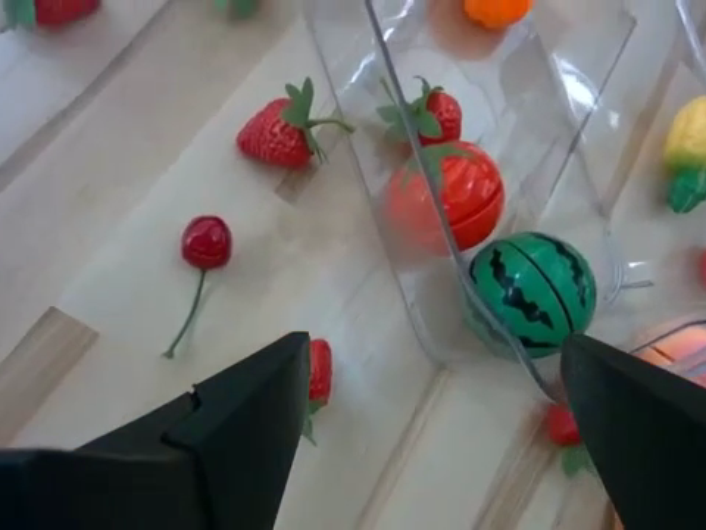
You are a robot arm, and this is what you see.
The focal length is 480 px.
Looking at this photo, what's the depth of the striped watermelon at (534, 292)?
20.0 cm

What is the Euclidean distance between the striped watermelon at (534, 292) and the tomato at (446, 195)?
5.7 cm

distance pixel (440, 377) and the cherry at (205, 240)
13.3 cm

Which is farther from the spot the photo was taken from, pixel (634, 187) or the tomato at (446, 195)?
Pixel (634, 187)

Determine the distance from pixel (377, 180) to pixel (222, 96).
8.7 cm

